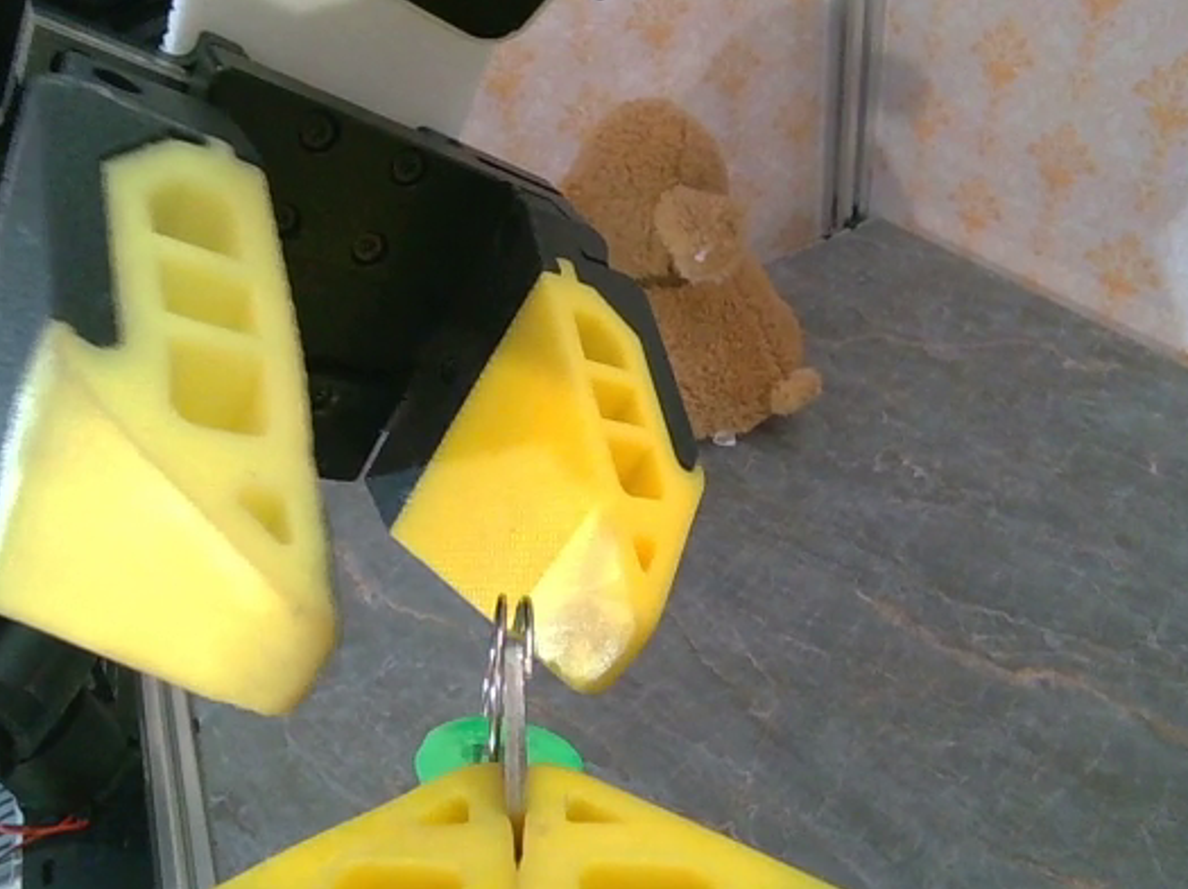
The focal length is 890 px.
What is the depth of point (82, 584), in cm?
8.6
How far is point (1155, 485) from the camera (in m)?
0.541
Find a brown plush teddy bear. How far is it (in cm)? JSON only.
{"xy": [648, 175], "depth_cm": 54.7}
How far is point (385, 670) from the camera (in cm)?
54.3
